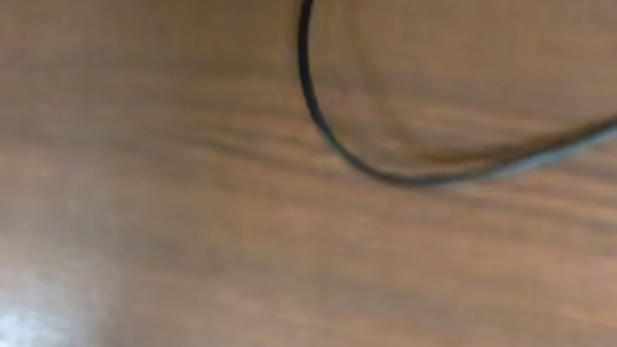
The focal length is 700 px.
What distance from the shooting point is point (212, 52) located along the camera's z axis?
1.078ft

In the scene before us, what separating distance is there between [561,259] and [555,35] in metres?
0.088

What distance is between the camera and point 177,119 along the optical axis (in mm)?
337

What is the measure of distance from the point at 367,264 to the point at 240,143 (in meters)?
0.081

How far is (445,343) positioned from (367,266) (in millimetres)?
45

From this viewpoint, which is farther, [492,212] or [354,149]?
[354,149]

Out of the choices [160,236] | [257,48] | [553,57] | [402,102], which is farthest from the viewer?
[160,236]

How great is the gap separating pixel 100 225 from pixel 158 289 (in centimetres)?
4.5

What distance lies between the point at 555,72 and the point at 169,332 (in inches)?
8.37

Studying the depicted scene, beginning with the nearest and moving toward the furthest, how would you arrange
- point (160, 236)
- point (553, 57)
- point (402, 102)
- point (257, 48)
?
point (553, 57), point (402, 102), point (257, 48), point (160, 236)

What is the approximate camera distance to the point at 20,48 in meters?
0.373

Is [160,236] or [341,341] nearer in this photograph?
[341,341]

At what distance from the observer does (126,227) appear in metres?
0.349

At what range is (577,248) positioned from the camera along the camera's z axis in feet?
0.882

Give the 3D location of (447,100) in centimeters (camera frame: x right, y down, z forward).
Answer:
(5.8, -3.0, 28.7)

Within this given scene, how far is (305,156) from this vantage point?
312 mm

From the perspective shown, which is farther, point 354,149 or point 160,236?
point 160,236

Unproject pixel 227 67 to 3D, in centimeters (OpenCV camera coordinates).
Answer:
(-3.7, -4.9, 32.6)

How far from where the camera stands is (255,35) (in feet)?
1.050

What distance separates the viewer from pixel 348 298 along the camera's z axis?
0.306 metres

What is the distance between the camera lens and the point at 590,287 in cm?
26.8

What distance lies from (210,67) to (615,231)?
0.190m

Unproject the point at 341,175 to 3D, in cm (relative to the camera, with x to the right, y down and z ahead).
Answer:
(1.5, 0.1, 30.5)
